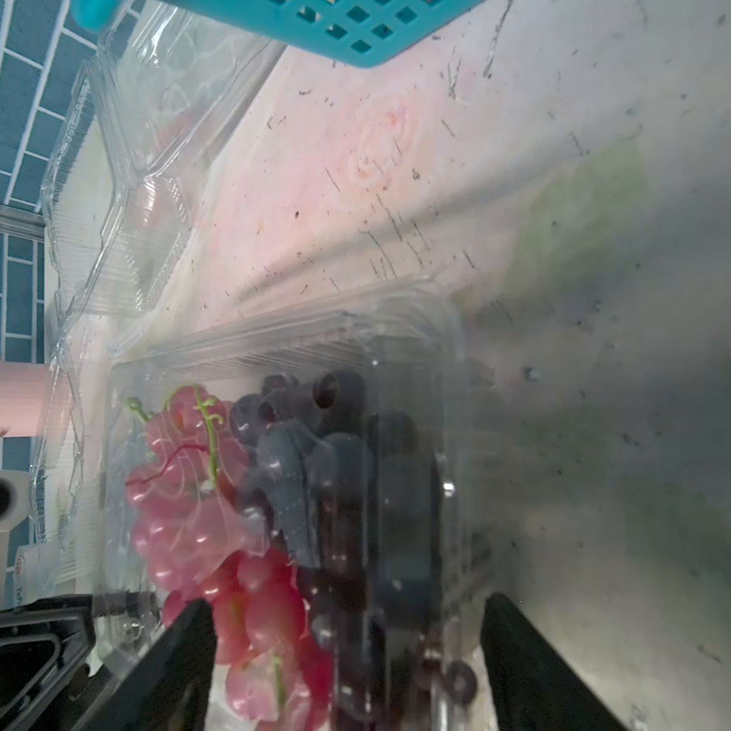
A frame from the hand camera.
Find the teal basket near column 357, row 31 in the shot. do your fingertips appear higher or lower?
Lower.
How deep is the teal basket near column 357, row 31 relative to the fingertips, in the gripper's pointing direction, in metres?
0.127 m.
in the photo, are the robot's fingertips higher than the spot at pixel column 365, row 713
Yes.
